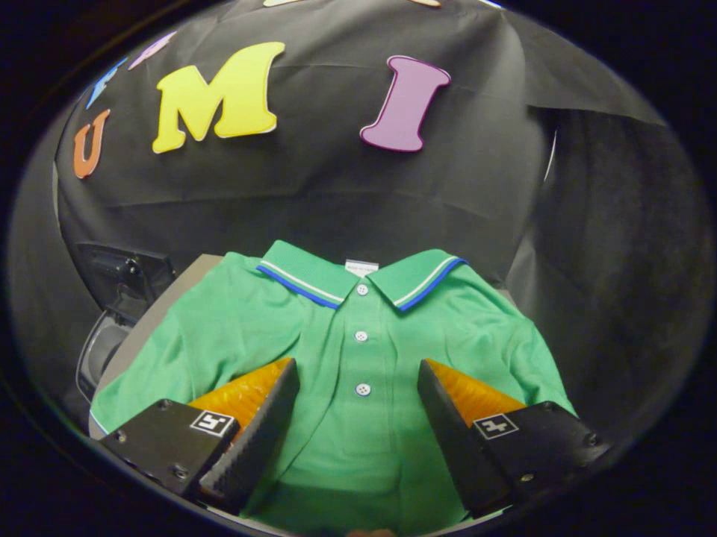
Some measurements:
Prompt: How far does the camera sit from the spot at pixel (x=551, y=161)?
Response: 32.8 centimeters

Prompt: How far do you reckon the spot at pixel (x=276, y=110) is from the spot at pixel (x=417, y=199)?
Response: 40.0 centimeters

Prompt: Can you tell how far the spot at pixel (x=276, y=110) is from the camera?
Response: 37.8 centimeters

